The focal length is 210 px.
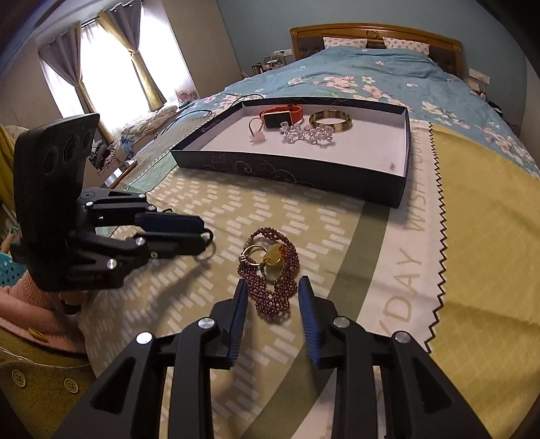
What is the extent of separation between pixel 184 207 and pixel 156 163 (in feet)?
0.63

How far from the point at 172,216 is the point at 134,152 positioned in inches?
85.42

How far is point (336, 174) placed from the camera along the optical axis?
0.515 feet

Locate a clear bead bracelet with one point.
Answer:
[307, 133]

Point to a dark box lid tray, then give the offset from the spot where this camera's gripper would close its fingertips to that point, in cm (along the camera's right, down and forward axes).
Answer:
[401,189], offset (9.7, -7.0, 0.2)

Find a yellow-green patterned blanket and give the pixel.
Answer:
(472,236)

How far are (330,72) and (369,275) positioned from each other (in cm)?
93.3

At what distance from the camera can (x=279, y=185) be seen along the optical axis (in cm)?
19.9

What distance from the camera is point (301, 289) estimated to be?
0.11 m

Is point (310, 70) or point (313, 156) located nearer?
point (313, 156)

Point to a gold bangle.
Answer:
(331, 120)

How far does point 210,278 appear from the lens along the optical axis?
5.90 inches

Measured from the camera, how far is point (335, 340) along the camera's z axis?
7.2 centimetres

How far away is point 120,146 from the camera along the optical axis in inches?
59.90

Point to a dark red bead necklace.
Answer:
(273, 304)

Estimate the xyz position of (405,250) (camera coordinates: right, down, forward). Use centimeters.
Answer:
(9.4, 1.1, 12.4)

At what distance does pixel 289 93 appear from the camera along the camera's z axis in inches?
21.27

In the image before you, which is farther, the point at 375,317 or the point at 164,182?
the point at 164,182

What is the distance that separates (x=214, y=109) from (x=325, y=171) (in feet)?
2.94

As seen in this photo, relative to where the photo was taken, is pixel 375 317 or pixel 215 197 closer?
pixel 375 317

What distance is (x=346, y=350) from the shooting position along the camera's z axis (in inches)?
2.41

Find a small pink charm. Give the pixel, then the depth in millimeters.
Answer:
[257, 137], 264 millimeters

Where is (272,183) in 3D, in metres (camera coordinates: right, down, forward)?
(0.002, -0.049, 0.202)
